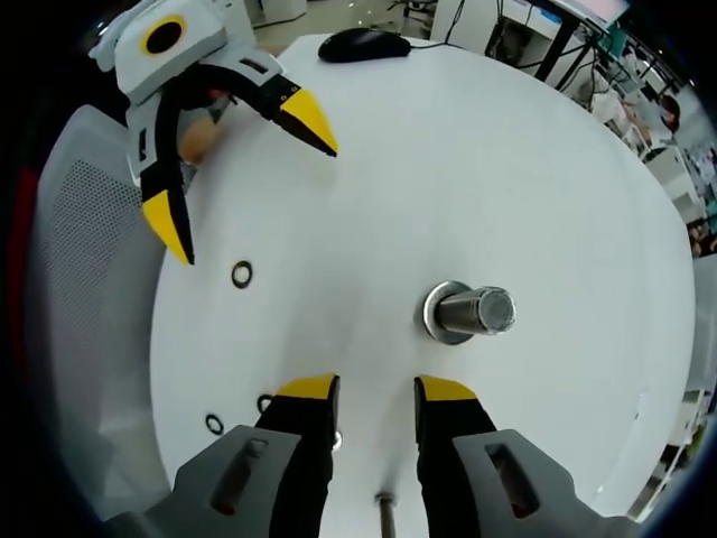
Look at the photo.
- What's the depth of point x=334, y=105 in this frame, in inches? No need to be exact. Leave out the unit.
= 7
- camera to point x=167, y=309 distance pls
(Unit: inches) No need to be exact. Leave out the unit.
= 6
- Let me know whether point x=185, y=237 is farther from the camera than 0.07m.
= Yes
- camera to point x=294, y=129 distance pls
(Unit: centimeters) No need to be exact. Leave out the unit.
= 14
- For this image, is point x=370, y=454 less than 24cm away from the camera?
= Yes
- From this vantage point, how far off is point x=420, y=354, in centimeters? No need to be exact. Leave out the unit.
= 14
